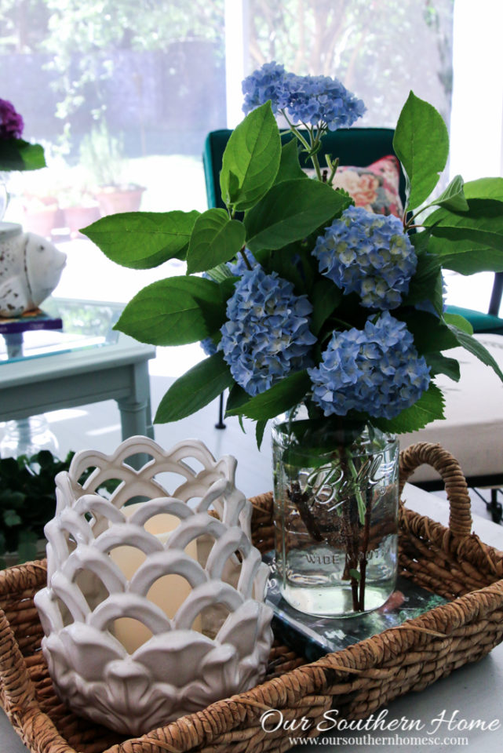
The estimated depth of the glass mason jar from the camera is 44.7 in.
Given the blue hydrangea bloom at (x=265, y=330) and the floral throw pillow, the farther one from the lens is the floral throw pillow.
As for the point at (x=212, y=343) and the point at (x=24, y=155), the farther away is the point at (x=24, y=155).
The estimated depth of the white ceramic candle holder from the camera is 39.0 in.
